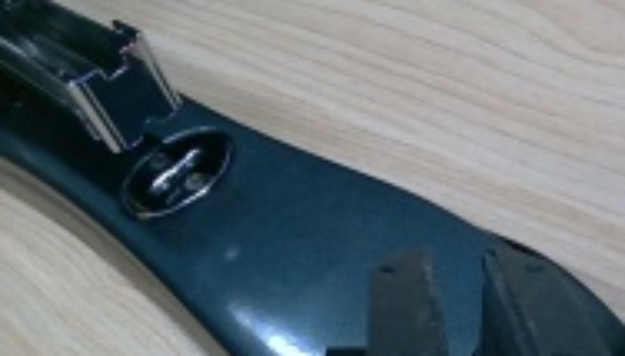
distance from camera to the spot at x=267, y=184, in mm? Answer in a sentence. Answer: The camera is separated from the spot at x=267, y=184 by 156 millimeters.
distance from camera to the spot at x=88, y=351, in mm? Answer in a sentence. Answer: The camera is separated from the spot at x=88, y=351 by 159 millimeters.
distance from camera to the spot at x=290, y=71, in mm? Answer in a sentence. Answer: The camera is separated from the spot at x=290, y=71 by 212 millimeters.
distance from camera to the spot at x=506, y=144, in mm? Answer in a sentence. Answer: The camera is separated from the spot at x=506, y=144 by 164 millimeters.
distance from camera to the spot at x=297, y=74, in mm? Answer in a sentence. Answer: The camera is separated from the spot at x=297, y=74 by 209 millimeters.
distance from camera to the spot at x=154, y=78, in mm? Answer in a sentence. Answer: The camera is separated from the spot at x=154, y=78 by 155 millimeters.
